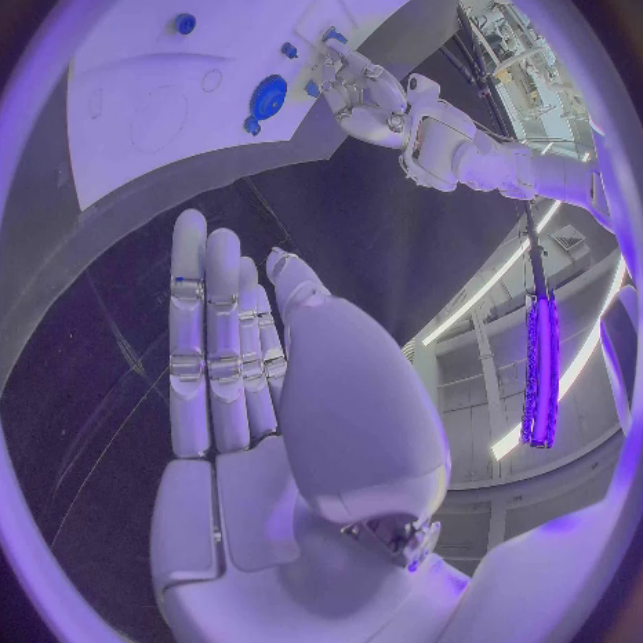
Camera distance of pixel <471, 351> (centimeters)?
223.4cm
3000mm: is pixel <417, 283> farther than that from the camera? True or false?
false
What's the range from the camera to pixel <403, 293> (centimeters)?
112.6cm
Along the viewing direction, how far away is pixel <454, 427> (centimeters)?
199.3cm
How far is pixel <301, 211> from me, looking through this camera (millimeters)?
941mm
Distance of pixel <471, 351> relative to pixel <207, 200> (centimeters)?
325.5cm
